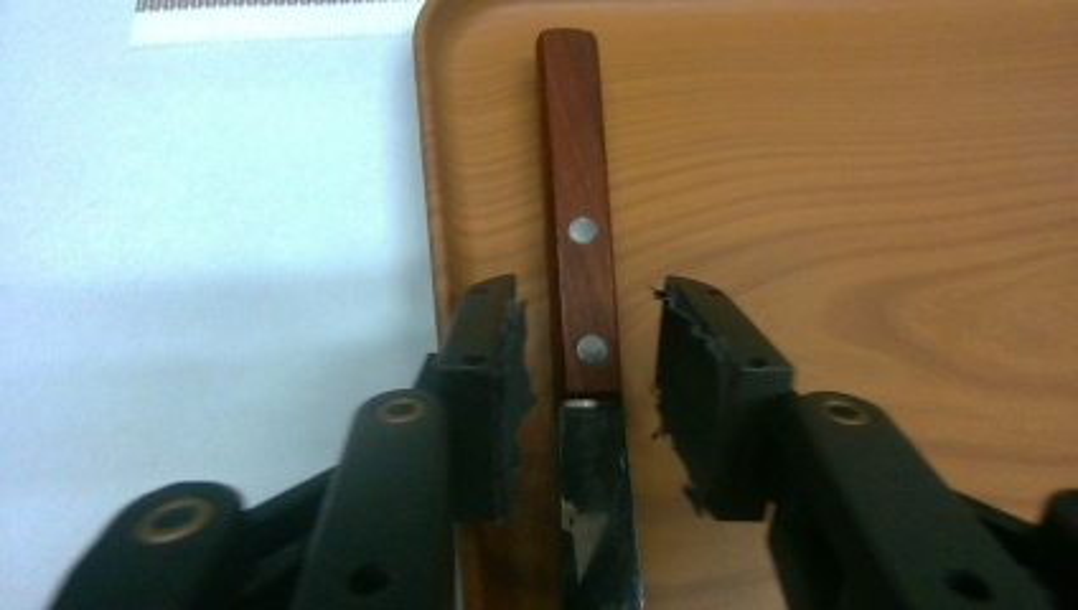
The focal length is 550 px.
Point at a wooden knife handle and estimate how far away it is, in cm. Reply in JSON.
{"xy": [568, 47], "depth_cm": 14.4}
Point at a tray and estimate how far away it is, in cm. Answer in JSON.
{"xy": [842, 133], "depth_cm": 15.4}
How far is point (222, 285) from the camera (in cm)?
12.4
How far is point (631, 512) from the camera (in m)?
0.086
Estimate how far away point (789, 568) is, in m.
0.068
